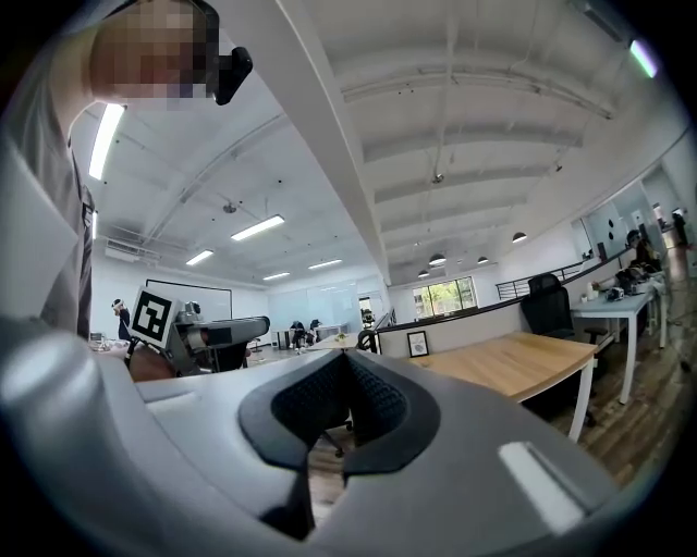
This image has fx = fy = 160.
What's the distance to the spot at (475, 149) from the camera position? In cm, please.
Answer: About 236.9 centimeters
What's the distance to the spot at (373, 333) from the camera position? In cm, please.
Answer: About 135.2 centimeters
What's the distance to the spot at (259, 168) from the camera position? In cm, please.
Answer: About 236.8 centimeters
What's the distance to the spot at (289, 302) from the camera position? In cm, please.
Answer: About 632.7 centimeters
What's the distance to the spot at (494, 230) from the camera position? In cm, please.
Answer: About 543.8 centimeters
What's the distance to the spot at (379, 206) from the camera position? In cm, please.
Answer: About 410.2 centimeters
